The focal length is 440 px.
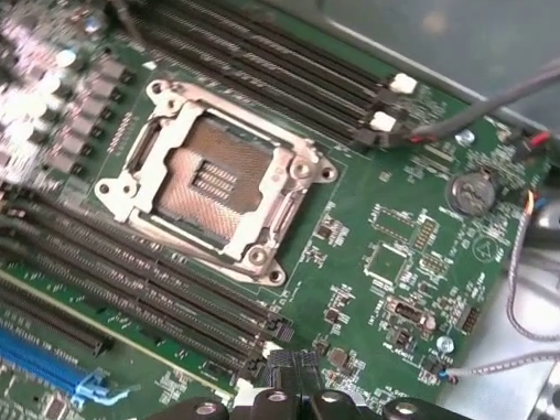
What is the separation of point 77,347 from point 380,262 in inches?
5.98

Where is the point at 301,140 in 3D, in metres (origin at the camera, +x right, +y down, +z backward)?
(0.010, -0.034, -0.212)

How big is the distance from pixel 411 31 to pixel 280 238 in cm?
10.8

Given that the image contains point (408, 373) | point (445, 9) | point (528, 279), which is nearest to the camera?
point (445, 9)

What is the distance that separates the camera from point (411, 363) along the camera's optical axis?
8.14 inches

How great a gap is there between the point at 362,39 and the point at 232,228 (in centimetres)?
11.1

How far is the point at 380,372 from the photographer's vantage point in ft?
0.677

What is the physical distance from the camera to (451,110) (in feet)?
0.712

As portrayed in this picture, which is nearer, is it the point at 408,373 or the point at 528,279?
the point at 408,373

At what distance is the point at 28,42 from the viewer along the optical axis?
0.720 feet

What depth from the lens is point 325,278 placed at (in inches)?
8.26

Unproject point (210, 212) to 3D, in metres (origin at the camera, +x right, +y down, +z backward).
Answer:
(-0.034, 0.001, -0.209)

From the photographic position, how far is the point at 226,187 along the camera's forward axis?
0.211 m

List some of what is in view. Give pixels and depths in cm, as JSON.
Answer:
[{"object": "motherboard", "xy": [409, 230], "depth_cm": 21.2}, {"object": "open processor socket", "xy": [212, 180], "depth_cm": 21.2}]

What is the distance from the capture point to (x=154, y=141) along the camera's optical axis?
0.212 meters

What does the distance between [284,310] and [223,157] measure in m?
0.080

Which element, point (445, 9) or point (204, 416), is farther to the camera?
point (445, 9)

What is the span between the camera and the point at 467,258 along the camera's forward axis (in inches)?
8.30
